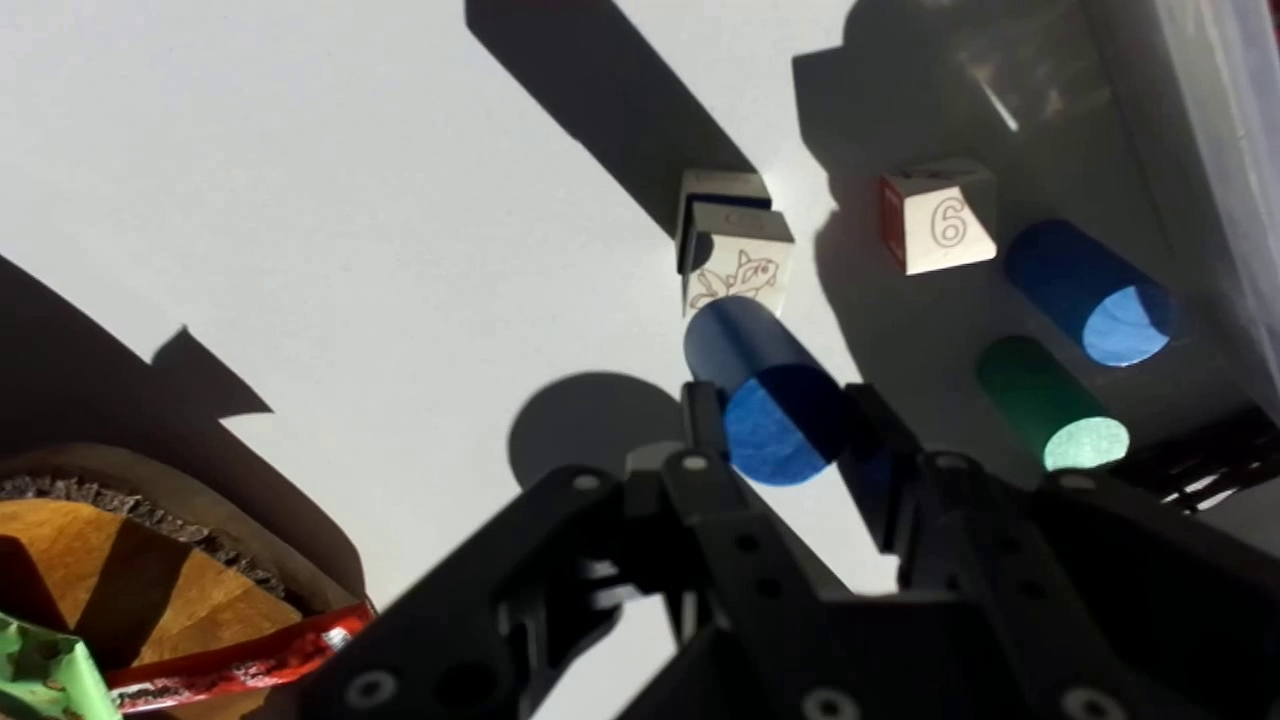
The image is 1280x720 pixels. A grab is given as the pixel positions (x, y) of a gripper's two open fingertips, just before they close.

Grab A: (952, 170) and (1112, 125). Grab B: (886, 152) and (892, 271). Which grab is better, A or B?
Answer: B

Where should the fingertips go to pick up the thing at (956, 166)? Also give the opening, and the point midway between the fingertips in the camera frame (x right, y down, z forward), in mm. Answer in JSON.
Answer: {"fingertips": [[853, 220], [1004, 188]], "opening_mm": 53, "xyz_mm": [102, -57, 265]}

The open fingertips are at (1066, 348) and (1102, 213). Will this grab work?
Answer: Yes

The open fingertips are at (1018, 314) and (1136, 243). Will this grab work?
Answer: Yes

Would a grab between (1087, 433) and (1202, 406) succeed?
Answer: No

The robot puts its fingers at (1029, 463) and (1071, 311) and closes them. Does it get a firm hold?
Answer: No

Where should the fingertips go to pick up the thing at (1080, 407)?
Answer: [[970, 410], [1121, 380]]

